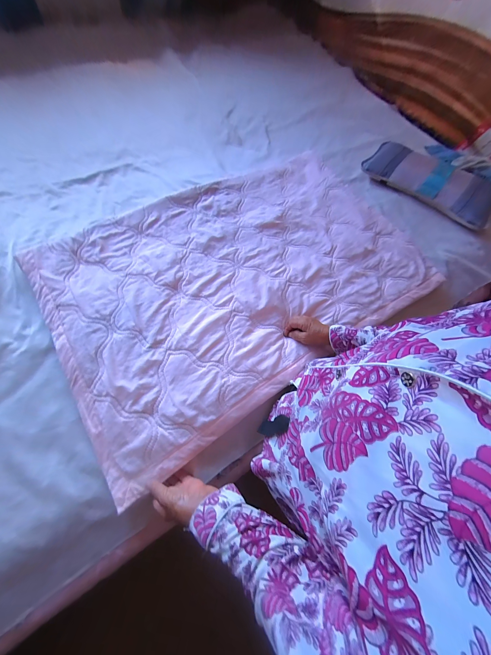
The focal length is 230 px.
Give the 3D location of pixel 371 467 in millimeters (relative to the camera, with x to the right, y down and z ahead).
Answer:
(92, 102, 164)

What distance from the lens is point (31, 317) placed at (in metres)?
0.55

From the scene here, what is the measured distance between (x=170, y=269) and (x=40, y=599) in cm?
65.4

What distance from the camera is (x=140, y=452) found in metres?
0.43

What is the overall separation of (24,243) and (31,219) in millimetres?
105

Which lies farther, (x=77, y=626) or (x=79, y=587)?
(x=77, y=626)

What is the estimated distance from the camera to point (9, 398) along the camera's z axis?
0.48 m

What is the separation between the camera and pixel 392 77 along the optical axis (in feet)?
3.81

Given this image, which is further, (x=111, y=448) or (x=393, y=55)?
(x=393, y=55)

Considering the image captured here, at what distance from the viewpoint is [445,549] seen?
119mm

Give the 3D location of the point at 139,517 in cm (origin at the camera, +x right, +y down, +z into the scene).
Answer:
(-20.0, 36.0, 42.7)

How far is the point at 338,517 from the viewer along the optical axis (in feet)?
0.57

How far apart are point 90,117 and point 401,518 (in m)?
1.38

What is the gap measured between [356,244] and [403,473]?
0.67m

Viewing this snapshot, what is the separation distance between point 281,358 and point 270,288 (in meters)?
0.18

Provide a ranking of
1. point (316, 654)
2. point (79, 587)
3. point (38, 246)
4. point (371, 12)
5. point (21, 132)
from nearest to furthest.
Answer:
point (316, 654), point (79, 587), point (38, 246), point (21, 132), point (371, 12)

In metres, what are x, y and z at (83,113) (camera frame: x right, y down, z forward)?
(-0.621, -0.816, 0.861)

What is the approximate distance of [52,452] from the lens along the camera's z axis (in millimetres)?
446

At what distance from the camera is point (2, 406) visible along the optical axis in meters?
0.47

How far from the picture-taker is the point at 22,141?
786 millimetres

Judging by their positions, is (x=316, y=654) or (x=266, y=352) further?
(x=266, y=352)

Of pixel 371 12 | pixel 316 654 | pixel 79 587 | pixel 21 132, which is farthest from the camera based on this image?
pixel 371 12

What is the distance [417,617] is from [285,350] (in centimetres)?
42.9
